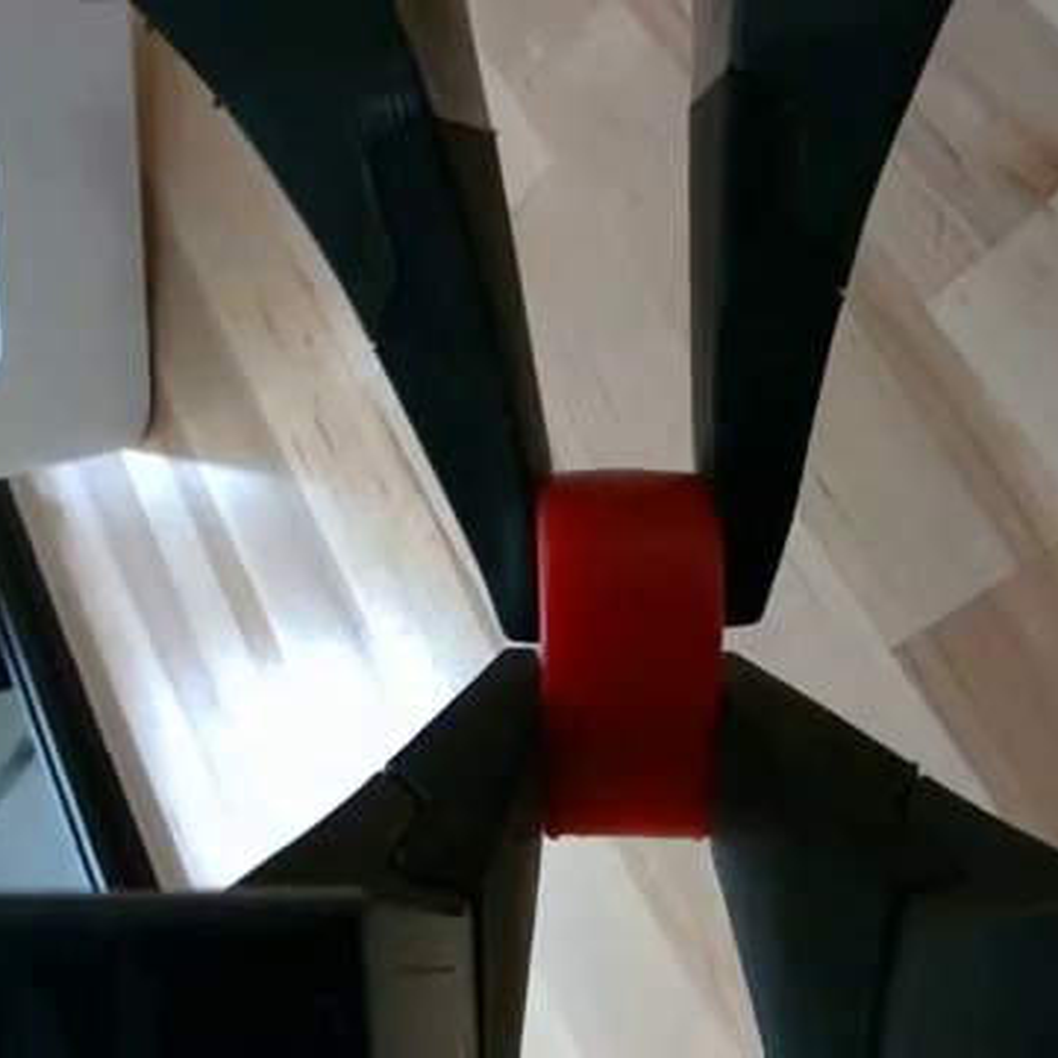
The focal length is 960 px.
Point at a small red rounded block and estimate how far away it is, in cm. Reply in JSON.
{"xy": [633, 653], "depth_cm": 8.9}
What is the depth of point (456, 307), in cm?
8.2
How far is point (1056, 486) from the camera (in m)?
0.165
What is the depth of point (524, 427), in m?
0.091
